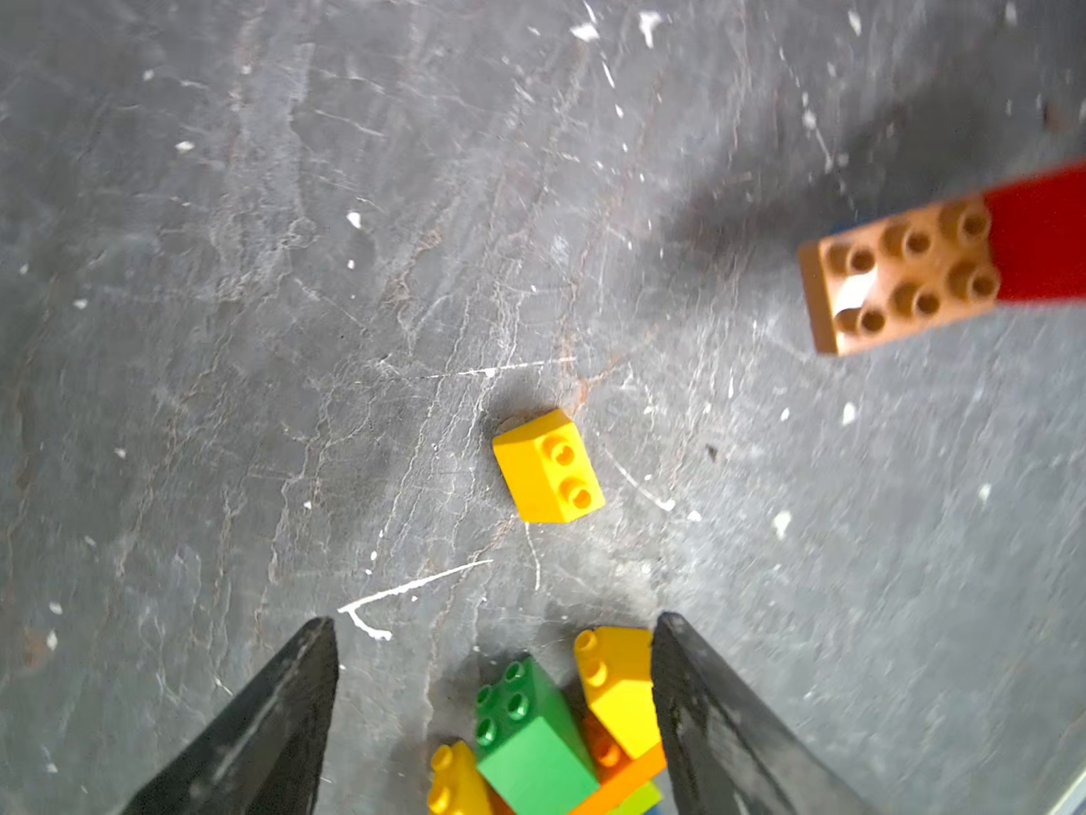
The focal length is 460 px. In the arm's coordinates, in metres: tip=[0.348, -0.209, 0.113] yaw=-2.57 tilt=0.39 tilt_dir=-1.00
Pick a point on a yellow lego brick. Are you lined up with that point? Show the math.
Yellow lego brick: at (541, 454)
Spot straight below the gripper: (490, 498)
Offset right in the picture ~ 0.017 m
Offset up in the picture ~ 0.023 m
Picture right, in the arm's axes = (cos(yaw), sin(yaw)) = (cos(-2.57), sin(-2.57)) = (-0.841, -0.541)
Picture up, in the arm's axes = (-sin(yaw), cos(yaw)) = (0.541, -0.841)
Move = offset right * picture right + offset up * picture up = 0.017 * (-0.841, -0.541) + 0.023 * (0.541, -0.841) = (-0.002, -0.029) m
Target = tip + move = (0.348, -0.209) + (-0.002, -0.029) = (0.346, -0.238) m
Length of the move = sqrt((-0.002)**2 + (-0.029)**2) = 0.029 m
Lined up (within 0.02 m)? 0.029 >= 0.02, so no
